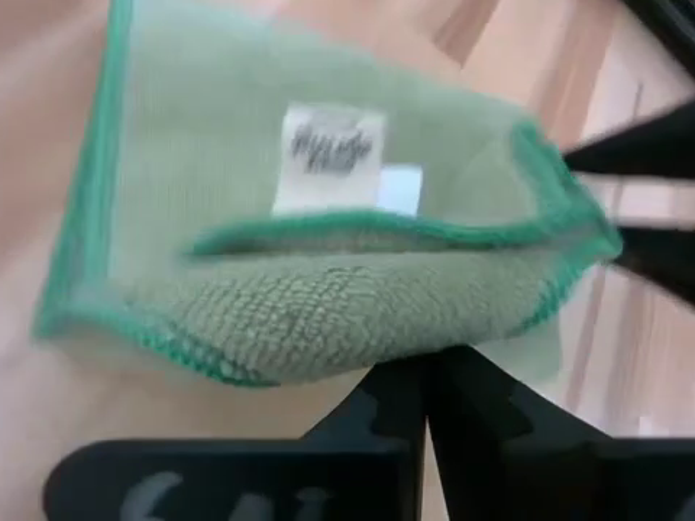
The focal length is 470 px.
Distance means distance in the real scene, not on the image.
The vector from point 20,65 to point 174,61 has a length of 4.7 centimeters.
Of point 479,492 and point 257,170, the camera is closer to point 479,492.
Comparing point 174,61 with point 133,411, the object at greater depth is point 174,61.
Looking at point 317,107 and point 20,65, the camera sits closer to point 20,65.
